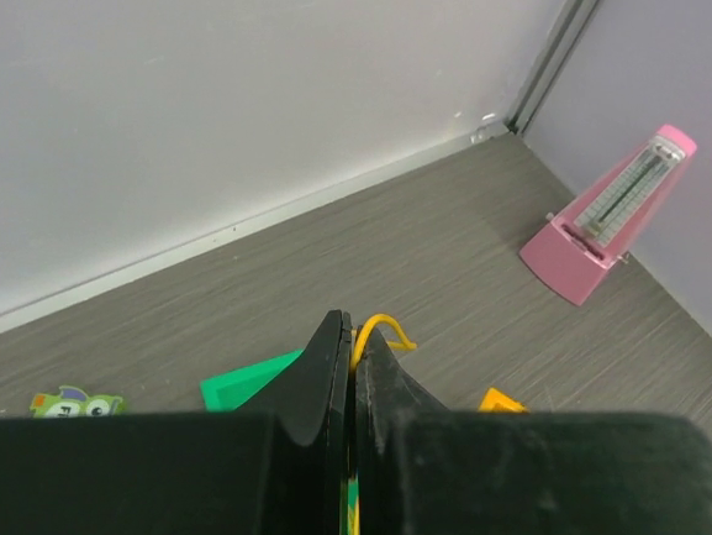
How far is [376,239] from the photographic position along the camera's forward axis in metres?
0.61

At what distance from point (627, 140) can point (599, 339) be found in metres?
0.27

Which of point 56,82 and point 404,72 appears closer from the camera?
point 56,82

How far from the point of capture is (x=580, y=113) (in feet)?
2.33

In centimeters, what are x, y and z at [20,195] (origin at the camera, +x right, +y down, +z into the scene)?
(-26.0, -5.5, 41.4)

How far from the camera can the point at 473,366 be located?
54.4 centimetres

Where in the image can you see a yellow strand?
(372, 321)

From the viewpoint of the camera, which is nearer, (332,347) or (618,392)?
(332,347)

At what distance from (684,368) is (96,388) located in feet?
1.99

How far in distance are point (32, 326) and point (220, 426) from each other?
537 millimetres

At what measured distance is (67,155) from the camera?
1.341ft

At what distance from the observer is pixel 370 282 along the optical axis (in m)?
0.58

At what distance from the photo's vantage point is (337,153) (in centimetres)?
61.2

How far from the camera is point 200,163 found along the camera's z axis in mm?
499

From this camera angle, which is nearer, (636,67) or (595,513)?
(595,513)

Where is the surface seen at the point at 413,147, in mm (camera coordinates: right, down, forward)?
(77, -158, 702)

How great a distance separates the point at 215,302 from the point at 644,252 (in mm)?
556

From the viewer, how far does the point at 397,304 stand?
1.861ft
